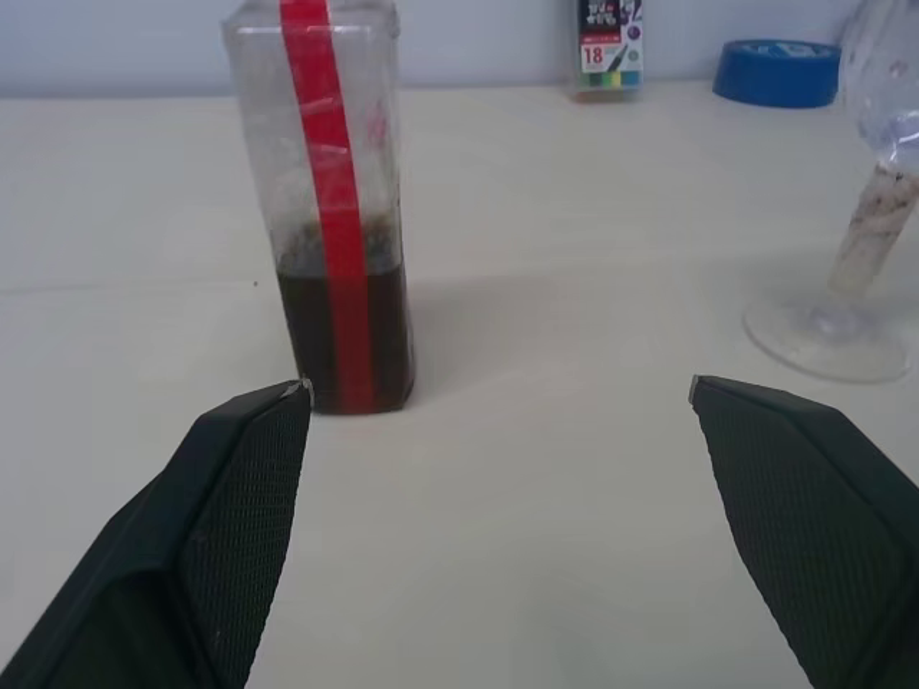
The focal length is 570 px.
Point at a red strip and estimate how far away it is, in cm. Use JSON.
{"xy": [355, 333], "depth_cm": 19.3}
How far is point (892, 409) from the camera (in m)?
0.215
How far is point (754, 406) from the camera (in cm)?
8.4
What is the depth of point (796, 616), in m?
0.073
